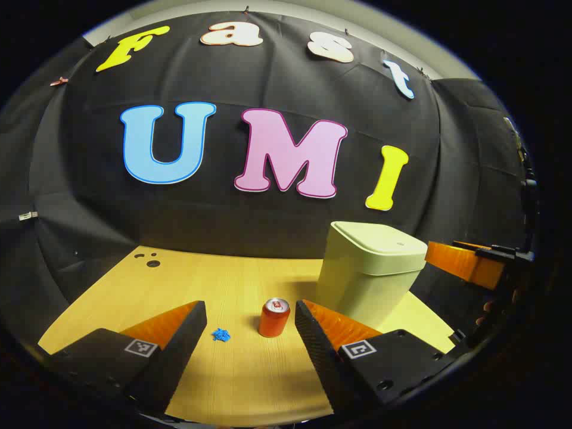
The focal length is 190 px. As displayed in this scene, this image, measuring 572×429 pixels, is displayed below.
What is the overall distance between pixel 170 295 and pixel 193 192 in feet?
1.253

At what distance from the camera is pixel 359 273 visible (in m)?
0.309

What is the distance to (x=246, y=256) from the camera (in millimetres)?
749

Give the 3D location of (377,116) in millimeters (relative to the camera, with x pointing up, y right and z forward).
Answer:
(409, 363, 570)

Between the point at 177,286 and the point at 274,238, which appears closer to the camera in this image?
the point at 177,286

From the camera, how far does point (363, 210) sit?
70.8 centimetres

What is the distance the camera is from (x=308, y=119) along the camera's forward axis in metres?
0.569

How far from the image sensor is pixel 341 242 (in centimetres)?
37.8

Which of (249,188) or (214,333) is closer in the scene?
(214,333)

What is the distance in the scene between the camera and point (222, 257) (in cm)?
72.1

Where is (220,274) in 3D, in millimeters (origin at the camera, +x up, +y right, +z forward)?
(-238, -220, 596)

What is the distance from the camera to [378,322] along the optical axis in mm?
364

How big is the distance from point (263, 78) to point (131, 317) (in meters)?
0.881

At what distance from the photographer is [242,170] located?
586 mm

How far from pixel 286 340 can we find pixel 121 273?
0.573 meters

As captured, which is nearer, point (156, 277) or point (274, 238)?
point (156, 277)

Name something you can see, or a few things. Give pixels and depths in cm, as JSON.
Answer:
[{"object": "desk", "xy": [201, 280], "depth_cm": 54.0}, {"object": "pop can", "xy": [274, 318], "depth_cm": 34.5}]

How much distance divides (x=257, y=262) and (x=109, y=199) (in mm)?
653
